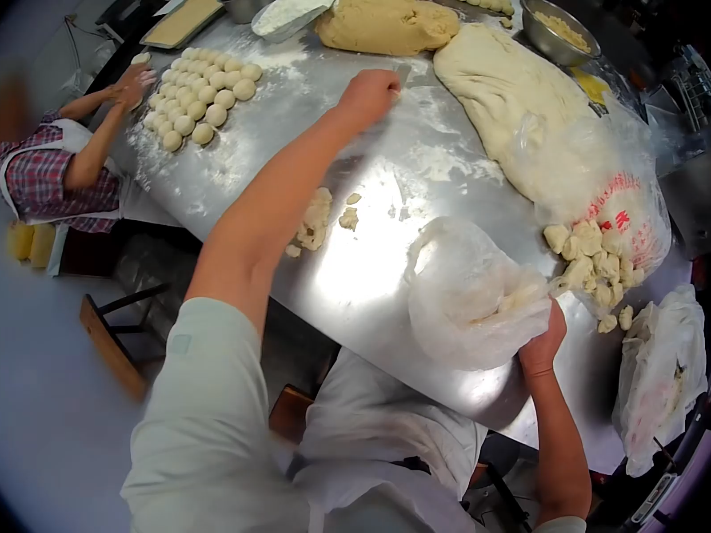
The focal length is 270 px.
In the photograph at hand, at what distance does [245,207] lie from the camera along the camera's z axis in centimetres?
25.3

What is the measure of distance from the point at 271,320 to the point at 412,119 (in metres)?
1.18

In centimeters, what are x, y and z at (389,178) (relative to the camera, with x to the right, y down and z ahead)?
(5.5, -14.1, 42.0)

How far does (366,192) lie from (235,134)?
0.29 m

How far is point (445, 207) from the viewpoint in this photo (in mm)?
412

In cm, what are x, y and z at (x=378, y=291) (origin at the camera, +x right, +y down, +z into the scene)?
(3.5, 3.8, 41.2)

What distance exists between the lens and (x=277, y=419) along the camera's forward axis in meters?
0.56

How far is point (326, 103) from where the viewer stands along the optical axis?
1.440ft

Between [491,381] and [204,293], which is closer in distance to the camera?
[204,293]

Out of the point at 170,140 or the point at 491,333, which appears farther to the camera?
the point at 170,140

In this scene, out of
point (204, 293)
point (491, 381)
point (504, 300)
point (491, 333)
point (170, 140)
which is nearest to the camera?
point (204, 293)

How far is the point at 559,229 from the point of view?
363 mm

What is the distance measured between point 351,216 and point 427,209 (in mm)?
121

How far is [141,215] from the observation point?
0.67m

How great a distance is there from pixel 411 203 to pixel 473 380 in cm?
30.6

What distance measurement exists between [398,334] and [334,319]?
0.10 m

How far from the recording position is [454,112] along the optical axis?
0.42 meters

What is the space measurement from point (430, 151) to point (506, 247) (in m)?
0.20

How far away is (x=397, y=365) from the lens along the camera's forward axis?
0.41 meters

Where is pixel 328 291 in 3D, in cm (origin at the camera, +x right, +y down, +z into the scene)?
(-4.2, 3.9, 41.9)

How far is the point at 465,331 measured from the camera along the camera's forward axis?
28.8cm

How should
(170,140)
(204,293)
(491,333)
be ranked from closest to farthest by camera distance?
(204,293) → (491,333) → (170,140)
